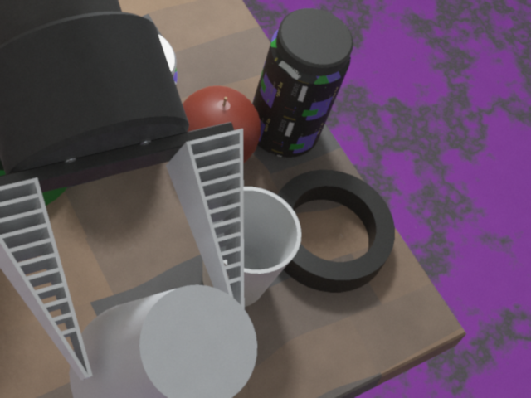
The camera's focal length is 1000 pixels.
Of the two, the jar @ (301, 80) and the cup @ (169, 347), the one nearest the camera is the cup.
Seen from the camera, the spot at pixel (168, 208) lies at a depth of 86.6 centimetres.
The spot at pixel (494, 289) is at a depth of 174.6 centimetres.
The range from the camera to the spot at pixel (336, 23) is 83.2 centimetres.
The camera is separated from the spot at pixel (119, 111) by 40.3 centimetres.
The distance separating the cup @ (169, 347) and the spot at pixel (330, 196) is roughly 53.2 centimetres.
